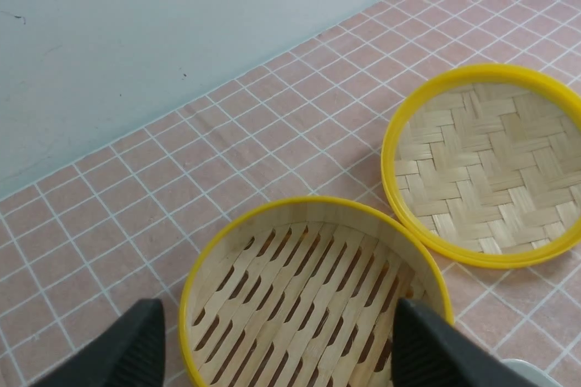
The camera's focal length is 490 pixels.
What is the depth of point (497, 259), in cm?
47.6
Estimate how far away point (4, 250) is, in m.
0.541
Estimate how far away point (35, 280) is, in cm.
51.3
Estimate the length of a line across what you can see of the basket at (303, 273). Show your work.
Real size ≈ 22.3 cm
Opposite edges: (182, 295), (447, 295)
Size in the image = 447 − 182 = 265 px
